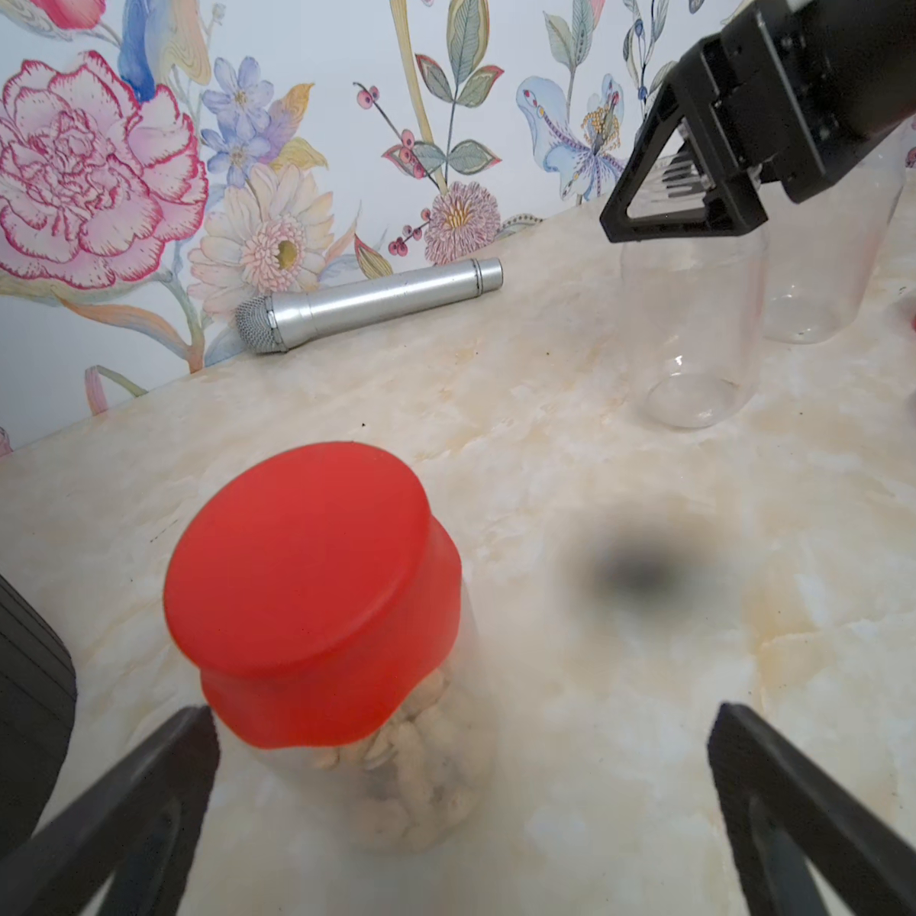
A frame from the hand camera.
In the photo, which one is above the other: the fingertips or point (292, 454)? point (292, 454)
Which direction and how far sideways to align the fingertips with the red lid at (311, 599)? left 33 millimeters
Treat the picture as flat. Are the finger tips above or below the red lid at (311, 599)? below
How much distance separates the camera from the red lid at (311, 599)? 112 millimeters
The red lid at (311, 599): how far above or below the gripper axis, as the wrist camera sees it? up 10 millimeters
